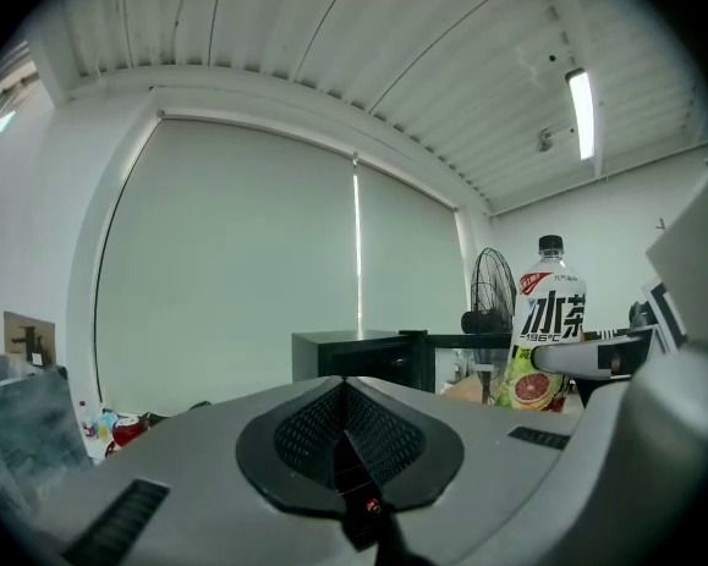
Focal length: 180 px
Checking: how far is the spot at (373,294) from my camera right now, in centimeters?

~149 cm

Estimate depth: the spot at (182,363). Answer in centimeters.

~76 cm

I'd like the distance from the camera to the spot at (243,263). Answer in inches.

~41 in

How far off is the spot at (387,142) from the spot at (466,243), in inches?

~66 in

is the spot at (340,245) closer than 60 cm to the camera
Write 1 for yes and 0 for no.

0

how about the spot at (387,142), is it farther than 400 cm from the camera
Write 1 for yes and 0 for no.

0

